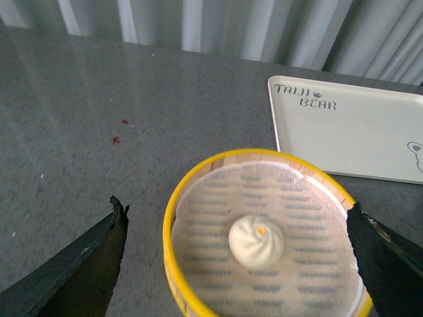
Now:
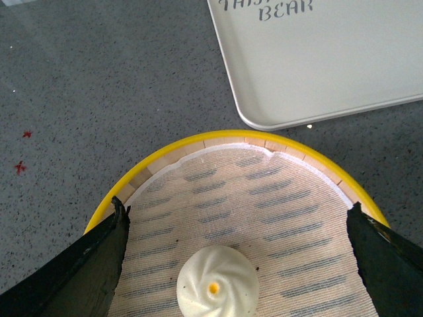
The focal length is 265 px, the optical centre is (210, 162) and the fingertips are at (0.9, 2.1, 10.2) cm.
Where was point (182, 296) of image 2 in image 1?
[237, 234]
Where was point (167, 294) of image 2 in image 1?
[218, 240]
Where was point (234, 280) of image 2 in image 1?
[273, 232]
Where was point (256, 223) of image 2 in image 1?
[283, 215]
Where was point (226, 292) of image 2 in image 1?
[268, 235]
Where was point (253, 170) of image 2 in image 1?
[286, 184]
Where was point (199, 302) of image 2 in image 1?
[250, 236]
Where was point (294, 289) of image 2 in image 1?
[303, 260]
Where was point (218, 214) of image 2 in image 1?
[259, 203]
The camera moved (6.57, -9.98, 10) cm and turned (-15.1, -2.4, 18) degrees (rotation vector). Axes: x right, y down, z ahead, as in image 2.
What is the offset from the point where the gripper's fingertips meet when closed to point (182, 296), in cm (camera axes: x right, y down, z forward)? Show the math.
Same point in image 1: (237, 234)
Lens distortion: small
Without the rotation = (237, 234) rotated by (15.1, 2.4, -18) degrees = (257, 151)
Disparity in y = 151 - 296 = -145 px
Pixels from centre = 151 - 162 = -11 px
Depth = (focal length * move down - pixels from centre * move ahead) / disparity = (265 * (-9.98) - (-11) * 10) / (-145) = (-2644.7 - (-110)) / (-145) = -2534.7 / (-145) = 17.5 cm
Right of the camera = (x - centre x) * depth / focal length = (182 - 210) * 17.5 / 265 = -1.8 cm
Down from the camera = (y - centre y) * depth / focal length = (296 - 162) * 17.5 / 265 = 8.8 cm
Offset = (right, down, depth) - fingertips = (-1.8, 8.8, 17.5) - (0.9, 2.1, 10.2) = (-2.7, 6.7, 7.3) cm
Between the fingers? no
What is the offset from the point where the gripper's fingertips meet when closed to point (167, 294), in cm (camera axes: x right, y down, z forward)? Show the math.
Same point in image 1: (218, 240)
Lens distortion: small
Without the rotation = (218, 240) rotated by (15.1, 2.4, -18) degrees = (241, 162)
Disparity in y = 162 - 294 = -132 px
Pixels from centre = 162 - 162 = 0 px
Depth = (focal length * move down - pixels from centre * move ahead) / disparity = (265 * (-9.98) - 0 * 10) / (-132) = (-2644.7 - 0) / (-132) = -2644.7 / (-132) = 20.0 cm
Right of the camera = (x - centre x) * depth / focal length = (167 - 210) * 20.0 / 265 = -3.2 cm
Down from the camera = (y - centre y) * depth / focal length = (294 - 162) * 20.0 / 265 = 10.0 cm
Offset = (right, down, depth) - fingertips = (-3.2, 10.0, 20.0) - (0.9, 2.1, 10.2) = (-4.1, 7.9, 9.8) cm
Between the fingers? no
